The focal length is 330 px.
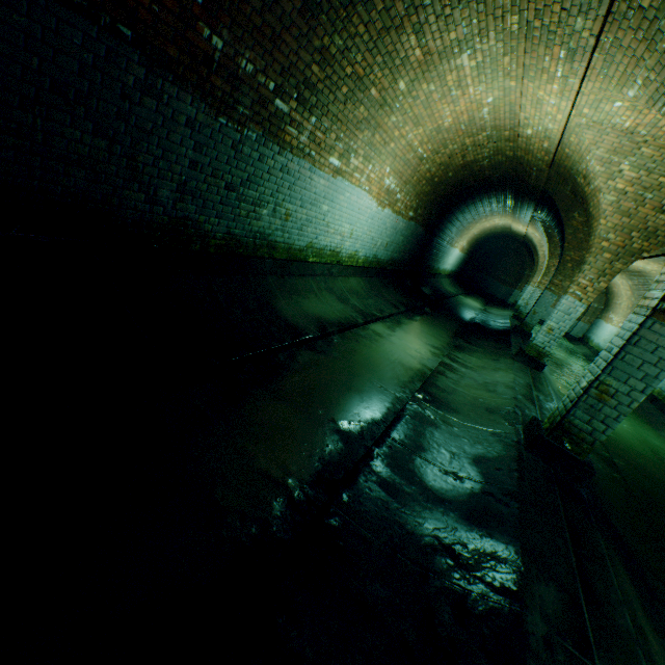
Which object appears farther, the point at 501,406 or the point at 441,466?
the point at 501,406

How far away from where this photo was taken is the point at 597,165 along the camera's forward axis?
622 centimetres

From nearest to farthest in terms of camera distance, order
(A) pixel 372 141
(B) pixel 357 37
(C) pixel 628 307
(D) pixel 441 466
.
1. (D) pixel 441 466
2. (B) pixel 357 37
3. (A) pixel 372 141
4. (C) pixel 628 307

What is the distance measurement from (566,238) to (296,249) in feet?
32.6

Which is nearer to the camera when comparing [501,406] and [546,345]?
[501,406]

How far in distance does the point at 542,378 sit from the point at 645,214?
3703mm

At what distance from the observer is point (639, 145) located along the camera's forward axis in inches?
216

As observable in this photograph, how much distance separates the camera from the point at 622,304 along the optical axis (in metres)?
19.2

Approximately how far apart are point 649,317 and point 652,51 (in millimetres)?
2828

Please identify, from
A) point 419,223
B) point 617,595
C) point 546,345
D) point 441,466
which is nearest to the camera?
point 617,595

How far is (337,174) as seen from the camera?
5801 mm

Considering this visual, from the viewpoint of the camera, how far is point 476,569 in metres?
2.19

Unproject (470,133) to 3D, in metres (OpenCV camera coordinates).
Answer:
(3.08, -4.46, 7.45)

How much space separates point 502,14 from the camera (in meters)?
4.11

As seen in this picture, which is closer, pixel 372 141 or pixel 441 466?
pixel 441 466

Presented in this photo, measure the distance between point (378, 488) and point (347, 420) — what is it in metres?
1.01

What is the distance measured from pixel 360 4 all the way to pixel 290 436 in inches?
185

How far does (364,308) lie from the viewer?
25.0 feet

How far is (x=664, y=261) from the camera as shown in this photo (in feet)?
36.8

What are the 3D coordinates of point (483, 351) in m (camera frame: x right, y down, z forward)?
(3.95, 0.50, 8.69)

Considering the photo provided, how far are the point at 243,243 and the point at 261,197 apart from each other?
69cm

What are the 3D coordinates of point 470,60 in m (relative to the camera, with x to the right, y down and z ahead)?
(2.08, -4.10, 5.02)

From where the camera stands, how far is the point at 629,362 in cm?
332
